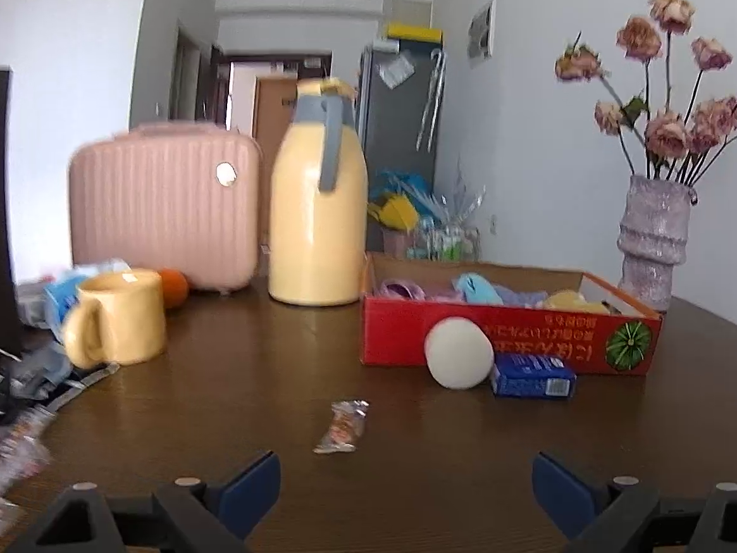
Suppose the white foam roll were placed in the purple vase's spot. Would it appear larger in the camera image than it does now?
Answer:
no
Is it accurate to tell a viewer of this photo that the blue tissue pack sits on the left side of the purple vase?
Answer:
yes
Someone says the blue tissue pack is nearer to the camera than the purple vase. Are they right?
Answer:
yes
Sweeping across the image from its right edge, which of the blue tissue pack or the purple vase would the gripper draw level with first?
Answer:
the purple vase
If the photo is cropped starting at the lower edge, would the purple vase be removed before the blue tissue pack?
Answer:
no
